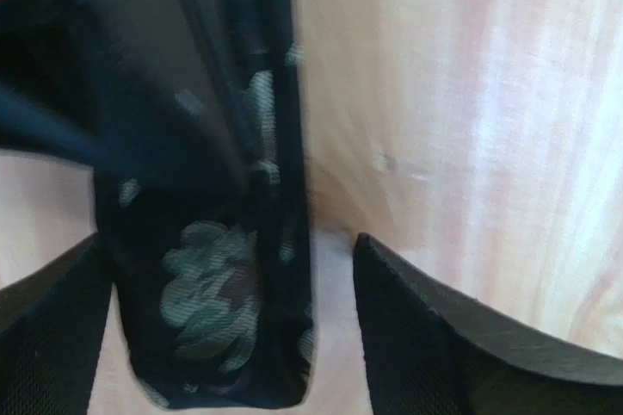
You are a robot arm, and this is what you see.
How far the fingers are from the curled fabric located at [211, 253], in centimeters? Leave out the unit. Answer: 2.0
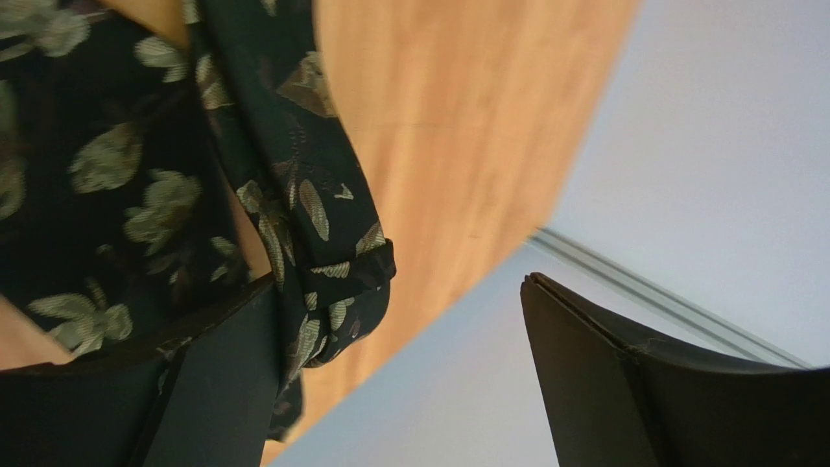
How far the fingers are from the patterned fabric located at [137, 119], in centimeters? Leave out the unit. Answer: 10.2
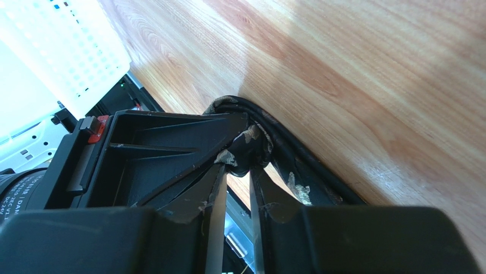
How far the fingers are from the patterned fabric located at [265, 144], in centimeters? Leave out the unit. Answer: 2.1
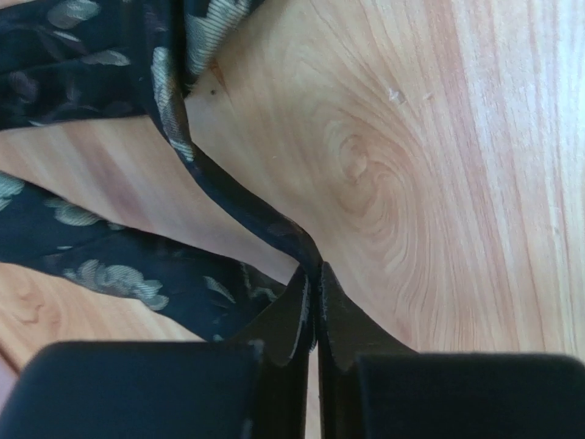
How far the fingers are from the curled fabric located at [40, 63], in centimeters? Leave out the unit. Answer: 12.5
